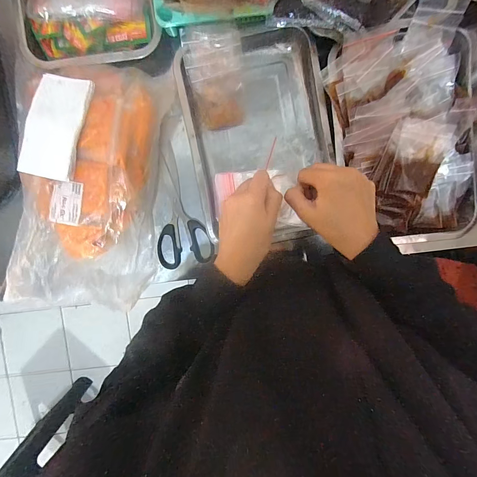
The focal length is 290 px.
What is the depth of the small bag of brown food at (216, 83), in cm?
41.9
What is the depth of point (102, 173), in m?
0.386
